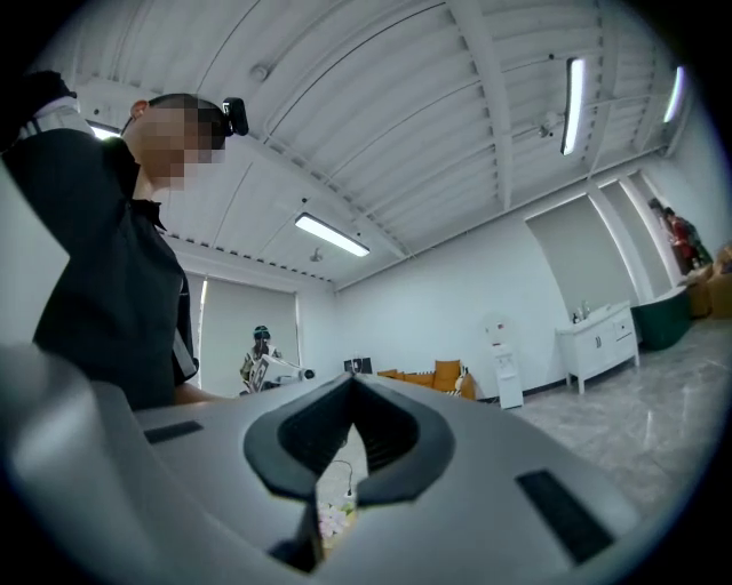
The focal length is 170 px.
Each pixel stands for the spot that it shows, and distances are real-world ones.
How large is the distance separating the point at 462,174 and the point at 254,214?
8.710ft

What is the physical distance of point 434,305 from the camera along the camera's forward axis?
278.1 cm

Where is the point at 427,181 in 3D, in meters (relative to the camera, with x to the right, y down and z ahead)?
(0.864, -1.336, 1.802)

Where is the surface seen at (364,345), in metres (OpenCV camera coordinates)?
(0.167, 1.165, 3.519)

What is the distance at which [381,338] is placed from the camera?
3.303 meters

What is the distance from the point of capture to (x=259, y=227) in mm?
2113

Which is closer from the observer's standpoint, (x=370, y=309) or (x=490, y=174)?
(x=490, y=174)

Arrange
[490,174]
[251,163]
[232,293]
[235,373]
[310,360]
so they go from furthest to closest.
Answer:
[310,360] > [232,293] > [235,373] > [490,174] > [251,163]

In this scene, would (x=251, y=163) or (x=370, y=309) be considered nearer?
(x=251, y=163)

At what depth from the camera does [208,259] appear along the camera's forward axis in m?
2.156

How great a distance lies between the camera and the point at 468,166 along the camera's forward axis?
5.167ft

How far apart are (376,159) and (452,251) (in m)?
2.016

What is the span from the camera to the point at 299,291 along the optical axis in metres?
3.539

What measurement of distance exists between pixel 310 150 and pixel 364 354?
3482 millimetres

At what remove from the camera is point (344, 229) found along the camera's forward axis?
2460 mm

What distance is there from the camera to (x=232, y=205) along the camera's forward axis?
166.3 cm

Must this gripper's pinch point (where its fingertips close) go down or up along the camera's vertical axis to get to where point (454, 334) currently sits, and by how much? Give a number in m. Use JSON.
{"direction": "down", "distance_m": 0.646}

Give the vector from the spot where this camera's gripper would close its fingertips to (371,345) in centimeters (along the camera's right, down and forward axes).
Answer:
(31.1, 108.3, 331.9)

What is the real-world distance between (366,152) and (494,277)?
2467mm

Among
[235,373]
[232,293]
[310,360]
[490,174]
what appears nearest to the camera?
[490,174]

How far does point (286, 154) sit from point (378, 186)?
3.468 feet

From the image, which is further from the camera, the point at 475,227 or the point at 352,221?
the point at 475,227

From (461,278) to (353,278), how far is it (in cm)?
219.8

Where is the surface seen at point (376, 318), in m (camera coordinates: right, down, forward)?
(0.418, 0.568, 3.461)

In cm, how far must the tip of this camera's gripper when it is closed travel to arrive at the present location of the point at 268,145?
189.2

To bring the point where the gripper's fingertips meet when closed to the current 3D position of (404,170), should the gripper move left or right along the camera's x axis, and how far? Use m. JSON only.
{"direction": "right", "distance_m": 0.544}

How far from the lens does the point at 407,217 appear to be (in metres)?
2.411
